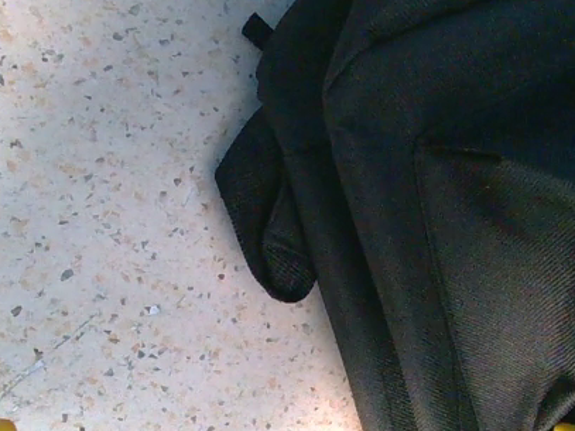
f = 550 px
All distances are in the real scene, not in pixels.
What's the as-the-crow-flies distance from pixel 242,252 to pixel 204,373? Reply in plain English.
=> Best guess: 0.047 m.
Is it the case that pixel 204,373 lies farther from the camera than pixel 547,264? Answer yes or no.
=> yes
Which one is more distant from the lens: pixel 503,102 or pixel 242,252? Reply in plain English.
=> Pixel 242,252 is further away.
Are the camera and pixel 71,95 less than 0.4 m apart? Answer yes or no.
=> yes
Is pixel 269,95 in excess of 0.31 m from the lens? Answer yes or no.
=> no
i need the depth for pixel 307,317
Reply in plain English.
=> Its depth is about 0.221 m.
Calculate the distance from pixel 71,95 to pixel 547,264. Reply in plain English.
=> Close to 0.161 m.
